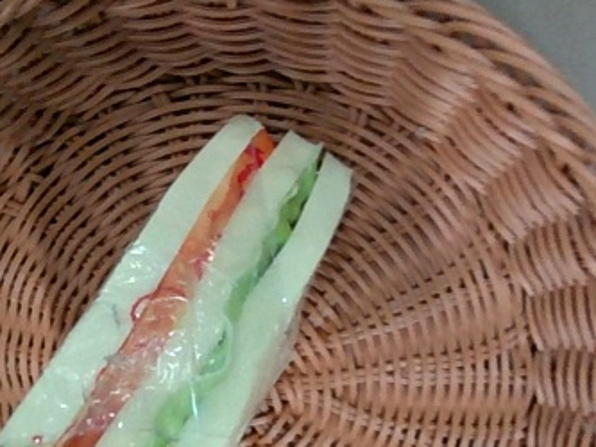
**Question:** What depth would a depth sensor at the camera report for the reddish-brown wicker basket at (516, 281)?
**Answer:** ~24.0 cm.

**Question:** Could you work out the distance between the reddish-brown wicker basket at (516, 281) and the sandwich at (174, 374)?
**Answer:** ~12.3 cm.

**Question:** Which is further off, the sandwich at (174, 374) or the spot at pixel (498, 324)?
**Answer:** The spot at pixel (498, 324).

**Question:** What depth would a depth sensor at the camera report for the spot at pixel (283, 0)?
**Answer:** ~20.8 cm.

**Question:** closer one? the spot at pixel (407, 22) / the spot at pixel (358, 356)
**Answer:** The spot at pixel (407, 22).

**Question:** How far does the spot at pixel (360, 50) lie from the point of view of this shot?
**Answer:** ~21.8 cm.

